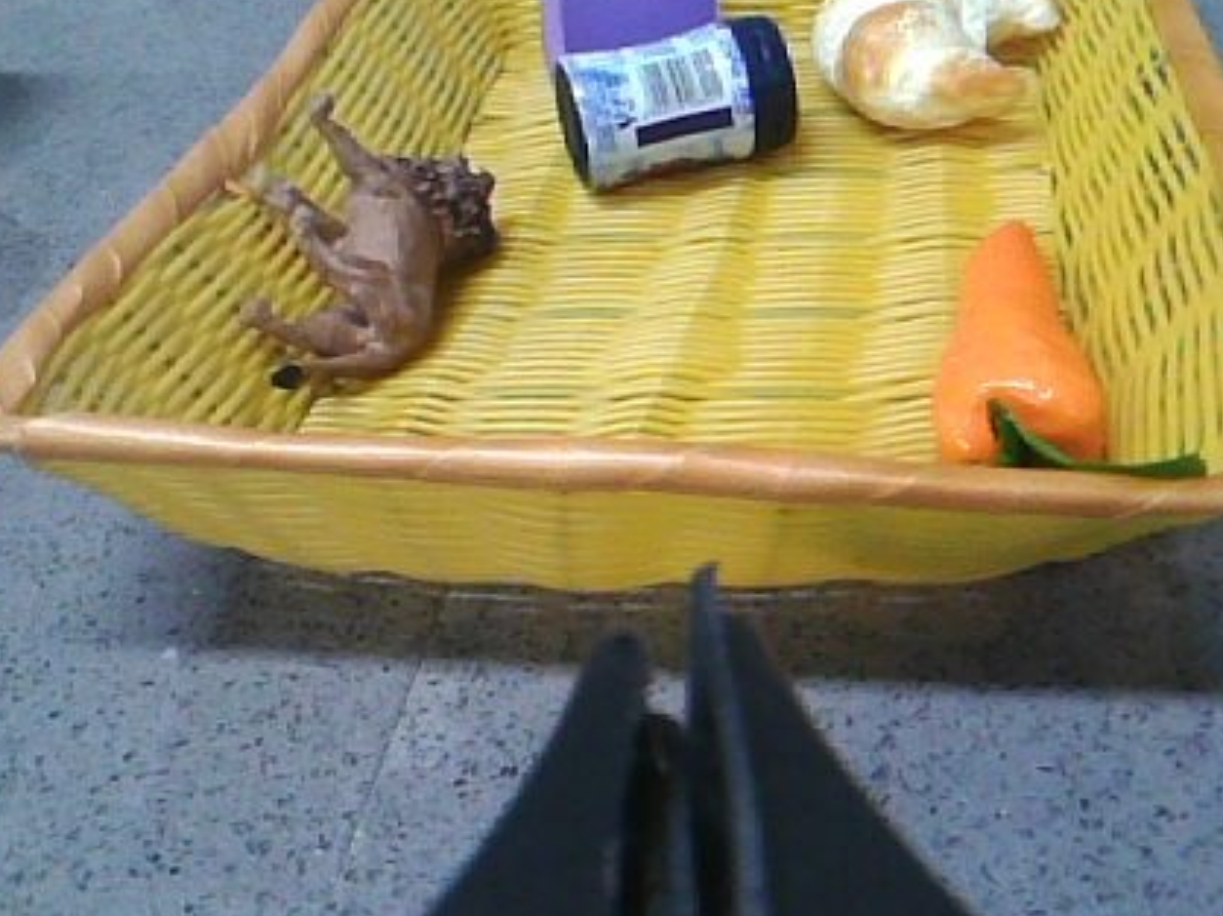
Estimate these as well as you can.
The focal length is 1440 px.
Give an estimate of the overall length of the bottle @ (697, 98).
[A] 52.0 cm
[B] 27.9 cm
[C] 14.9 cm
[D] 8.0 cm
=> D
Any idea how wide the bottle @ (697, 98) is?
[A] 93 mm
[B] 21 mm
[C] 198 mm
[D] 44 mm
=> D
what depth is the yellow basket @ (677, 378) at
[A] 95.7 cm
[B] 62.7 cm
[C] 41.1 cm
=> C
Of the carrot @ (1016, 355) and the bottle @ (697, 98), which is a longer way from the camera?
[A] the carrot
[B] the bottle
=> B
